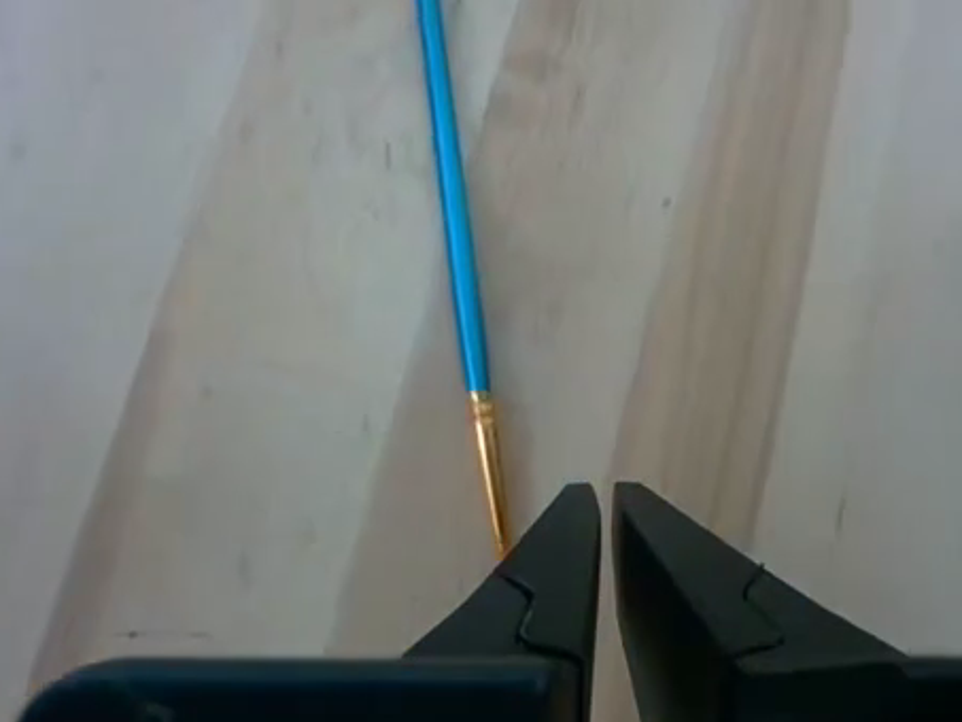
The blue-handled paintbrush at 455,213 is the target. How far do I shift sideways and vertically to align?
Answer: 2.7 cm to the left, 4.2 cm up.
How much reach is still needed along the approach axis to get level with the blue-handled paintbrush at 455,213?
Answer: Approx. 4.1 cm.
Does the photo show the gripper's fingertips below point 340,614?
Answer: No.
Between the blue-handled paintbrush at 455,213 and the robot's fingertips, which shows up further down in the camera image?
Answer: The robot's fingertips.
